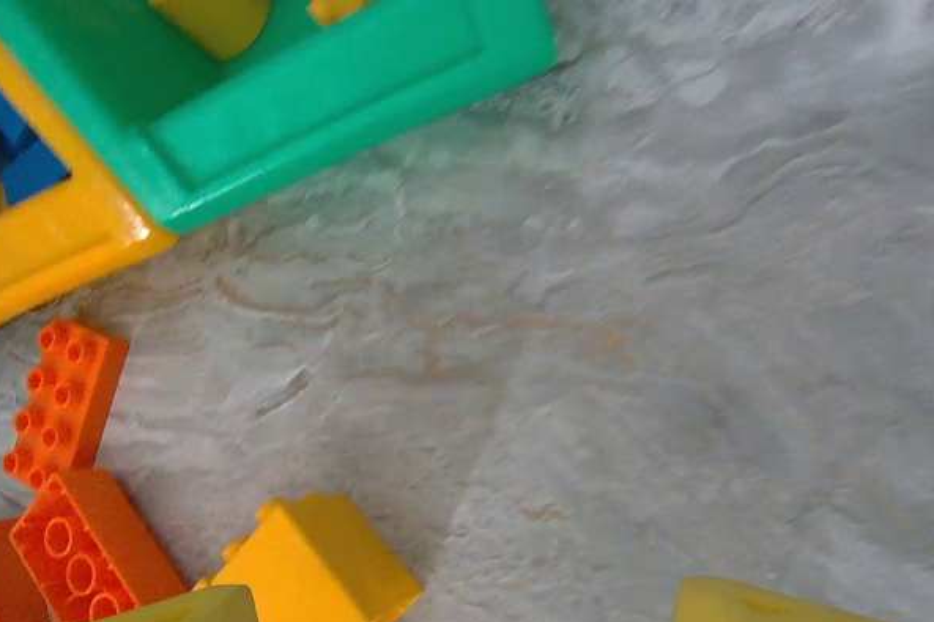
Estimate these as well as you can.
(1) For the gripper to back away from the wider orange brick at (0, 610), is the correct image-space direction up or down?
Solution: up
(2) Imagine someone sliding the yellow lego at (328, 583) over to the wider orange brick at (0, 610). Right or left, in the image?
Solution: left
